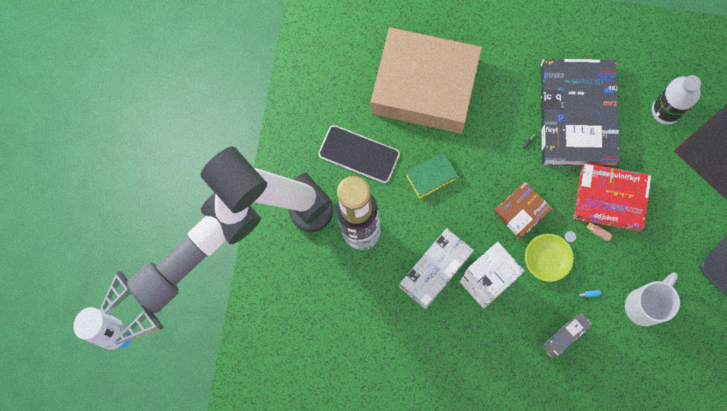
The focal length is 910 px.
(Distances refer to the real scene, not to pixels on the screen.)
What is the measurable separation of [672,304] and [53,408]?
1552 millimetres

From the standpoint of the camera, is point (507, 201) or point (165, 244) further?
point (165, 244)

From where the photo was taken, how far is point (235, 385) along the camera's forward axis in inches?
68.60

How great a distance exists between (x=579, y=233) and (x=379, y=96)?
1.567 feet

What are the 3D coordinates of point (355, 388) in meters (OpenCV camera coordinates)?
(-0.016, 0.350, 1.735)

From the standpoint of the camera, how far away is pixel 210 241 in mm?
1421

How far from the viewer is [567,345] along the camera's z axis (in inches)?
65.66

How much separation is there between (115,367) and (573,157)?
4.275 ft

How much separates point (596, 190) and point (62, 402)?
4.774 feet

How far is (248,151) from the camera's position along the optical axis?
246.7 cm

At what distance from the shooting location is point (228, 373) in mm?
1748

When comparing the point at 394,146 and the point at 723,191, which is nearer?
the point at 723,191

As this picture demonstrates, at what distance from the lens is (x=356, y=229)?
1.583 metres

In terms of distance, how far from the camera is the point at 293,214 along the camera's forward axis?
69.89 inches

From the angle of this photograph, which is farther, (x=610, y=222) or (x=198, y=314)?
(x=198, y=314)

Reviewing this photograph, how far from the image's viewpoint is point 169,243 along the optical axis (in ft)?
7.933

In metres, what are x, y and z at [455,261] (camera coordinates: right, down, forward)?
(0.174, 0.106, 1.712)
